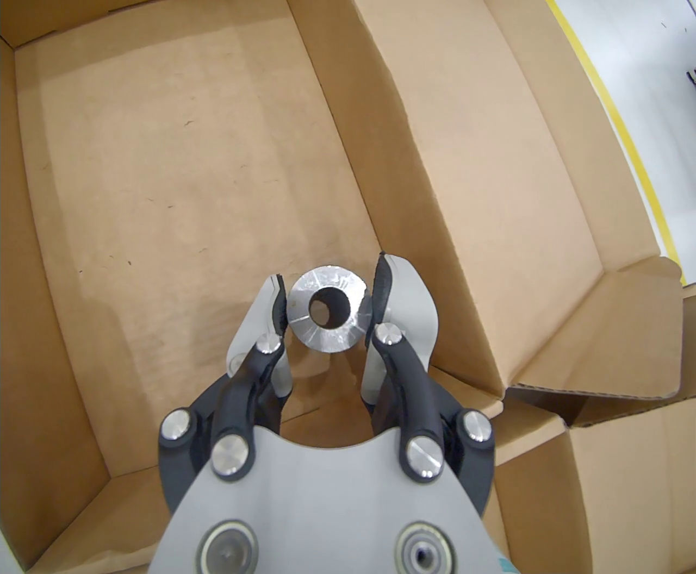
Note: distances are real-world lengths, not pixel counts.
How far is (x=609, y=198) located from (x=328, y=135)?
0.844 feet

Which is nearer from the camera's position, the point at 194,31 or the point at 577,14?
the point at 194,31

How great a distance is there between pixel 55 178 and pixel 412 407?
0.772 ft

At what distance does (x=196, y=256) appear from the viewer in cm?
15.9

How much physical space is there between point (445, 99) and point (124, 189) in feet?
0.641

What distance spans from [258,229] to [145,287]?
0.075 m

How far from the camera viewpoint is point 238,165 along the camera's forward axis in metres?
0.168

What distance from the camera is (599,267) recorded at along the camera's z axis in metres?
0.210

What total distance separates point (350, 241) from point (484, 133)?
10.2 cm

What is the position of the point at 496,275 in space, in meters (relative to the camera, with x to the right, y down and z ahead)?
(0.075, 0.001, 0.121)

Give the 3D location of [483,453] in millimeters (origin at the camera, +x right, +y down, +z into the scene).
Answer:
(36, 45, 62)

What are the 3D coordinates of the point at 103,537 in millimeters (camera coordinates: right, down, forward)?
(-100, 113, 95)

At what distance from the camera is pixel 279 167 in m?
0.172

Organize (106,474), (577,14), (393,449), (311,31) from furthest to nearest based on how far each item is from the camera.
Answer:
(577,14) → (311,31) → (106,474) → (393,449)

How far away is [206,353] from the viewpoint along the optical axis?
0.155 meters

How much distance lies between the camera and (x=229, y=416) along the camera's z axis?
65 millimetres

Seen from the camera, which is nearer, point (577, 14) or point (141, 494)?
point (141, 494)

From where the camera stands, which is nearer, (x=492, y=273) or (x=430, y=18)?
(x=492, y=273)

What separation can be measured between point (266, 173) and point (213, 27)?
11.7cm

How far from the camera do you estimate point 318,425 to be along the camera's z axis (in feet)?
0.474

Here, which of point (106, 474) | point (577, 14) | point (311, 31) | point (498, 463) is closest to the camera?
point (498, 463)

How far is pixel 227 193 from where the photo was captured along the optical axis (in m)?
0.165

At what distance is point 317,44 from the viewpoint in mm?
163
